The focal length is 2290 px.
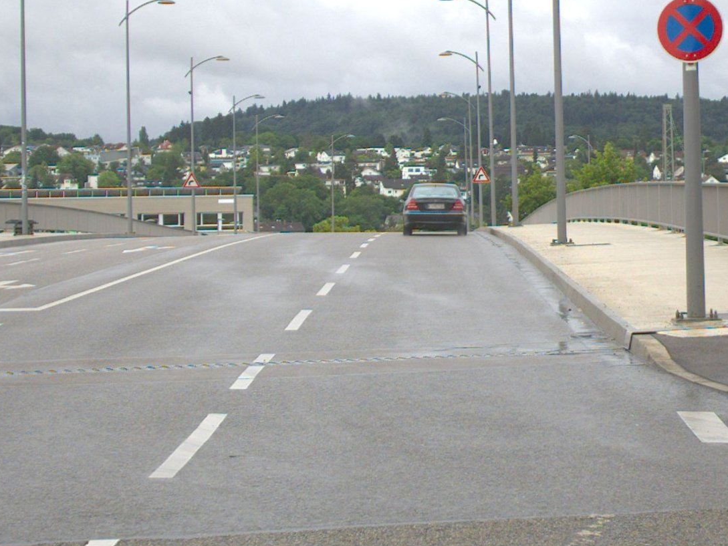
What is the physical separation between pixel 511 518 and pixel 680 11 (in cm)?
999

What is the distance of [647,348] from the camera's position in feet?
63.9

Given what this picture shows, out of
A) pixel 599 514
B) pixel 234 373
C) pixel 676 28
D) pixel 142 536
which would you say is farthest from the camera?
pixel 676 28

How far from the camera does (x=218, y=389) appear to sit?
1690cm

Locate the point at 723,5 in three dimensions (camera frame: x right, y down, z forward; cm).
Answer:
(314, -232, 1990)

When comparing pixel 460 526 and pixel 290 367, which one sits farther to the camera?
pixel 290 367

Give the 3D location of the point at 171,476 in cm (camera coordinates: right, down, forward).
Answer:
(-103, 108, 1229)

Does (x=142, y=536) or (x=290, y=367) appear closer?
(x=142, y=536)

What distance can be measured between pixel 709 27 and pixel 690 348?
10.5ft

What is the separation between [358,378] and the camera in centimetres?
1729

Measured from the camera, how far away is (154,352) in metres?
20.3

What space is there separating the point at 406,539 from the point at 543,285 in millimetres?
20664

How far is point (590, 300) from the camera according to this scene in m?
26.8

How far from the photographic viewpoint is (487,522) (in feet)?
35.0

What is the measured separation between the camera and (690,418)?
15.3m

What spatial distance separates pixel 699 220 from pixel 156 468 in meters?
31.1

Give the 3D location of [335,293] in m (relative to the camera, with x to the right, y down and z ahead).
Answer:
(-0.37, 0.25, 29.37)

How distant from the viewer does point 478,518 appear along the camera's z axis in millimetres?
10817

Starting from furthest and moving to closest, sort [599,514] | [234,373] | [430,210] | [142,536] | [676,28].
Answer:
[430,210] > [676,28] > [234,373] > [599,514] > [142,536]

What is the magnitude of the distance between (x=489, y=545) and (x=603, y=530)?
0.69 m

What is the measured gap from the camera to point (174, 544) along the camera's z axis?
10.0 meters

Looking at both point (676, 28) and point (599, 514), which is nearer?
point (599, 514)

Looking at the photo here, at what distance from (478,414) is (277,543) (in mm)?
5204
